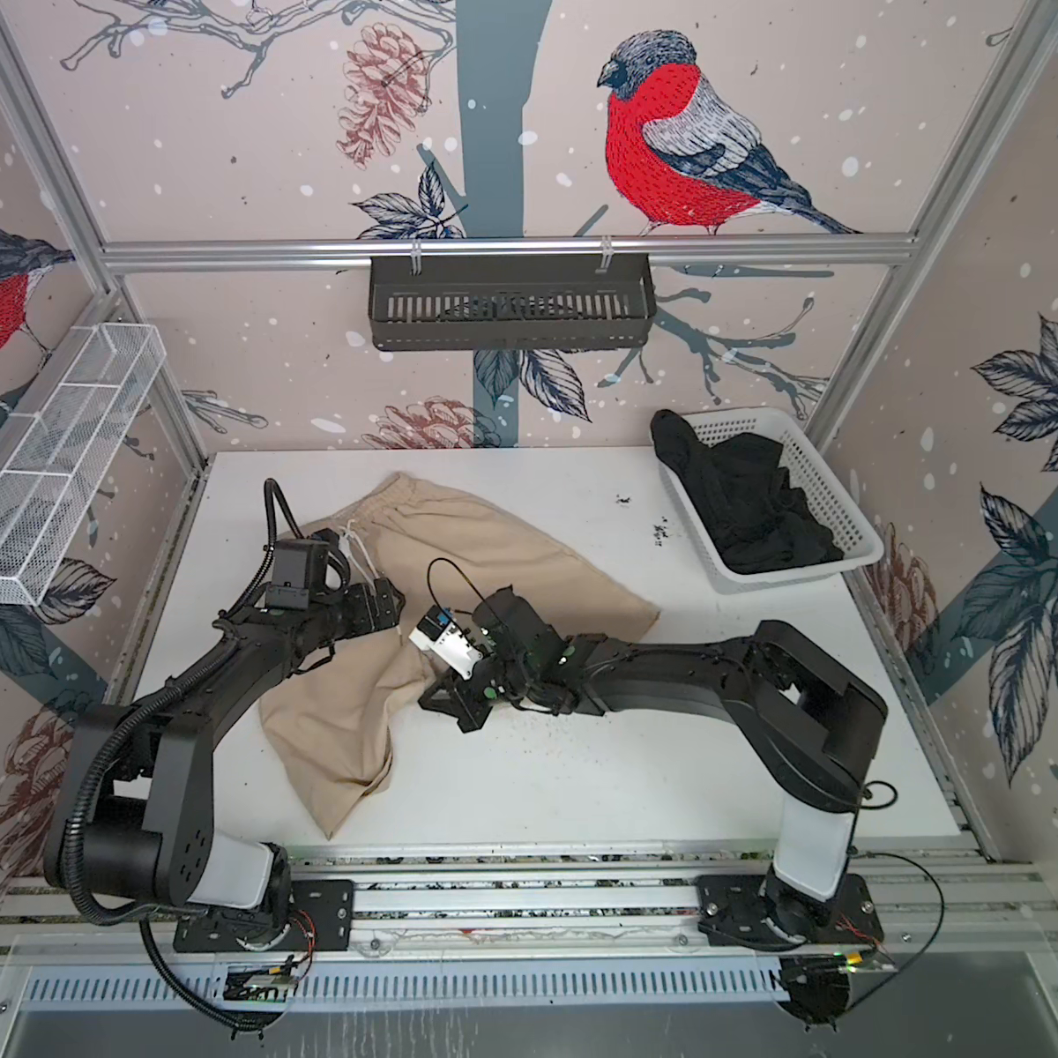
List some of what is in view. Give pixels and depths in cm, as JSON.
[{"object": "white wire mesh shelf", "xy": [63, 430], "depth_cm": 82.7}, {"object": "black shorts in basket", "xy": [741, 487], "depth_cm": 110.0}]
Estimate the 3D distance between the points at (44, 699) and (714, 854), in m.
0.891
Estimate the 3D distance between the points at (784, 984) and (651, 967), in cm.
14.3
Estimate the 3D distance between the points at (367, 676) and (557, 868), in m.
0.352
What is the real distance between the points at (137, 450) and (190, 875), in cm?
81.7
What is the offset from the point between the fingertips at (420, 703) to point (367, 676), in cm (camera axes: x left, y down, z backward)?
8.3, -1.6, -7.2
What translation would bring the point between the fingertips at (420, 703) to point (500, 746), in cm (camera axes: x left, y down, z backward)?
-10.6, 6.8, -3.1
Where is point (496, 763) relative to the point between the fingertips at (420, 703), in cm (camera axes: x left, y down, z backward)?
-10.1, 8.4, -1.2
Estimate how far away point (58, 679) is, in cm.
87.2
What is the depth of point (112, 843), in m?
0.435
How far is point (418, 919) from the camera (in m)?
0.754
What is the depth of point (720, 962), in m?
0.720
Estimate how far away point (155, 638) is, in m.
0.987
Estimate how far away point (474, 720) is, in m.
0.762
